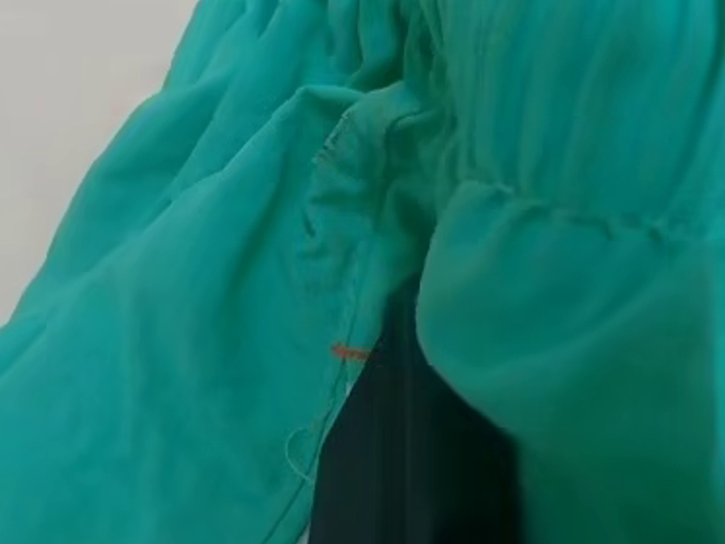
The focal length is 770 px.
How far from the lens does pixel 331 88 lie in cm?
10.9

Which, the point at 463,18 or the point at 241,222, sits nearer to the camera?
the point at 463,18

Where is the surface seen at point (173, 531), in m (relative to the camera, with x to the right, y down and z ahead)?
(-0.022, 0.031, 0.097)

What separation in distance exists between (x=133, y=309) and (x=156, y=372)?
0.010 metres

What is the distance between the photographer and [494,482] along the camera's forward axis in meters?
0.066

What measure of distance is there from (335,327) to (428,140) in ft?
0.086

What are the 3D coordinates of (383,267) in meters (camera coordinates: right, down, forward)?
(0.003, -0.001, 0.092)

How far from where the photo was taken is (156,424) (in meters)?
0.102

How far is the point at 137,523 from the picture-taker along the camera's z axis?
10.0cm

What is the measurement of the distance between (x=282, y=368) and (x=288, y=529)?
20mm

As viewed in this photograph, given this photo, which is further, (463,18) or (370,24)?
(370,24)

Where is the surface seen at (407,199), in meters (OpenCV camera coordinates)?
(0.005, -0.009, 0.092)

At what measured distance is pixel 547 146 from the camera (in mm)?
60

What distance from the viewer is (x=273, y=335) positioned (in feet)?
0.337

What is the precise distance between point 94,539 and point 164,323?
0.092 ft

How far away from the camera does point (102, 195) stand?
140 millimetres

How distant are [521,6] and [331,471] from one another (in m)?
0.042

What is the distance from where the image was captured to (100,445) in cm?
10.5

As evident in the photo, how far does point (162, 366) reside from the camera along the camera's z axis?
104 millimetres

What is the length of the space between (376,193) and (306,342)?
0.021 metres
